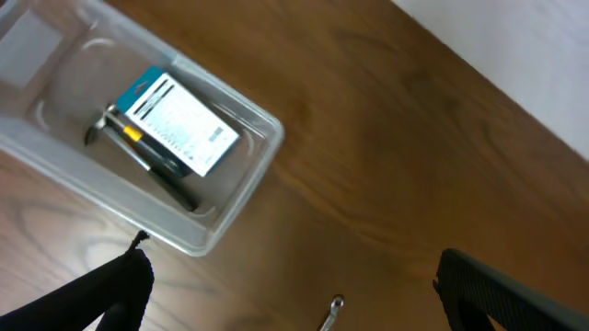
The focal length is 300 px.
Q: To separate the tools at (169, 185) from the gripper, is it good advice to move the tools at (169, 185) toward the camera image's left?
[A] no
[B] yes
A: B
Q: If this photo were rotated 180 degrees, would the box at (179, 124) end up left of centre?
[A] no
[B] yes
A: A
